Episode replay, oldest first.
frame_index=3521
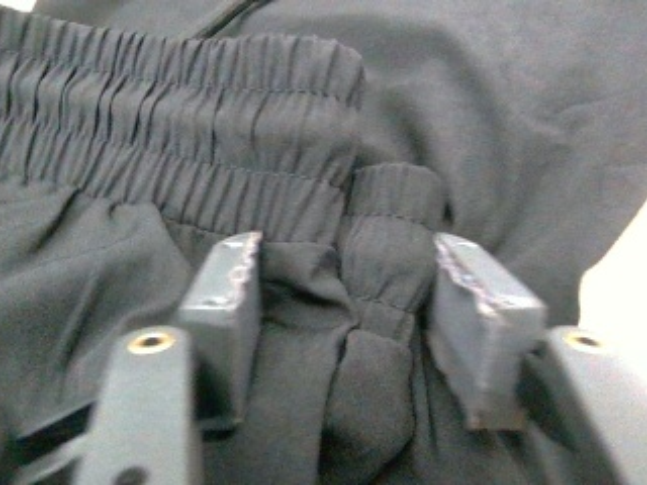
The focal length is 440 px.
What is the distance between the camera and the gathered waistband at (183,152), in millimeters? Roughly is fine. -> 125 mm.
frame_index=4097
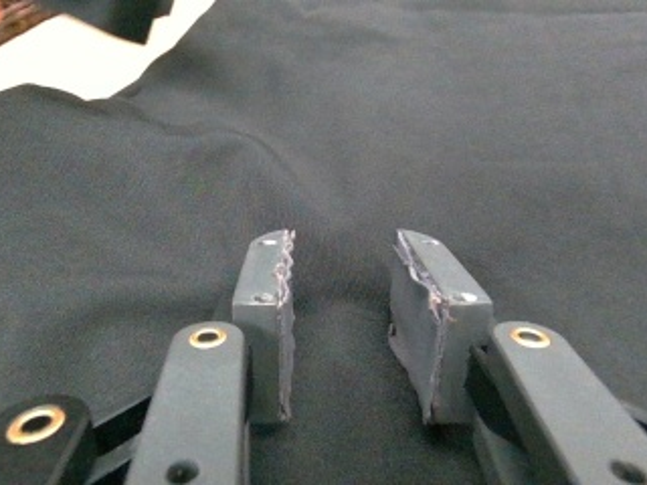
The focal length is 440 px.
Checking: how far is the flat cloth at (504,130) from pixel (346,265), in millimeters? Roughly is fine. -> 97 mm.
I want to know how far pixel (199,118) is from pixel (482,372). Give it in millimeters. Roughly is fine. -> 173 mm.
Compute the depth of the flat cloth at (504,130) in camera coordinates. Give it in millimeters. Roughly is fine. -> 183 mm.
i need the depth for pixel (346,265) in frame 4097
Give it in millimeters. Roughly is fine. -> 137 mm.
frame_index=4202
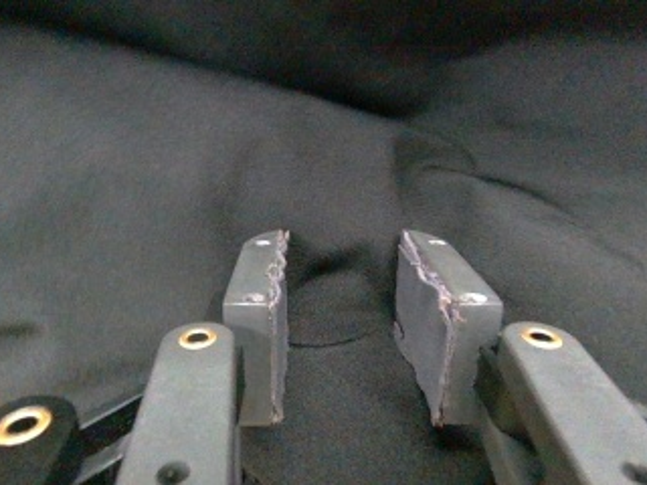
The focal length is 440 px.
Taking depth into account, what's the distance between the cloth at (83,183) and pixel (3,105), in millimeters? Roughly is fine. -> 50 mm.
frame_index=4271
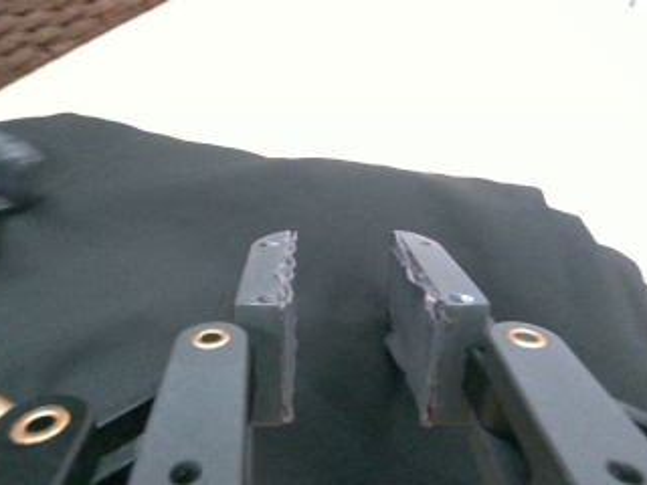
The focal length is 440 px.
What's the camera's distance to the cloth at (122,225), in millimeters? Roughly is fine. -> 193 mm.
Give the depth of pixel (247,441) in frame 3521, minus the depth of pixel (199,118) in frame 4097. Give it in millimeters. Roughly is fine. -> -121 mm.
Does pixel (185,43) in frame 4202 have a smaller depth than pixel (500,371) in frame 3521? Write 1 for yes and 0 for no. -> 0
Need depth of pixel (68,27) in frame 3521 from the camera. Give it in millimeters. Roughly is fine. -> 147 mm.
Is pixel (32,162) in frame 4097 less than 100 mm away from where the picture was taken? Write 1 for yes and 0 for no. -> 0
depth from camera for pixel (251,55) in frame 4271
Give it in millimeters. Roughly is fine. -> 304 mm.
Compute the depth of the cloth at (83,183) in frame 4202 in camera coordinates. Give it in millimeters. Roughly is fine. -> 147 mm.
